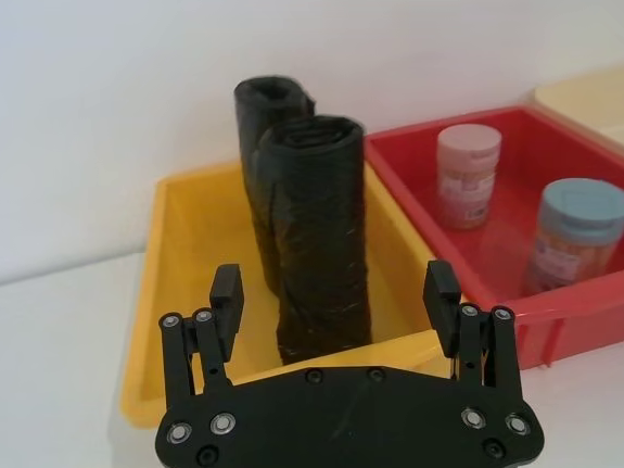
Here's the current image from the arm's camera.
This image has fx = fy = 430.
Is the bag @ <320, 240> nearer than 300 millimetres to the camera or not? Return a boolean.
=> True
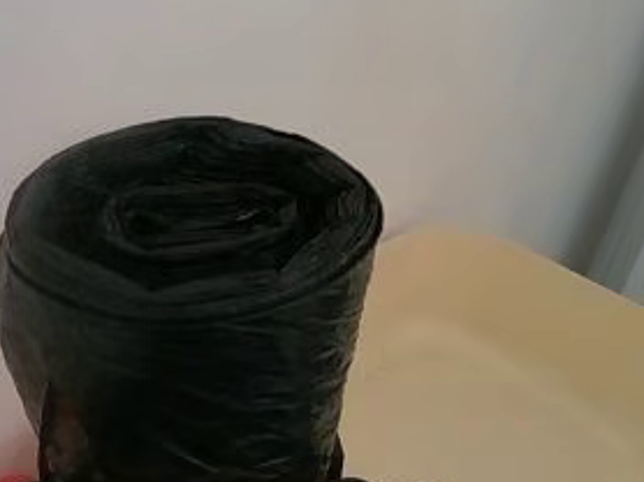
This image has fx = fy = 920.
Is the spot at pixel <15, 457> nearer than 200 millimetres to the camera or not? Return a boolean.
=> False
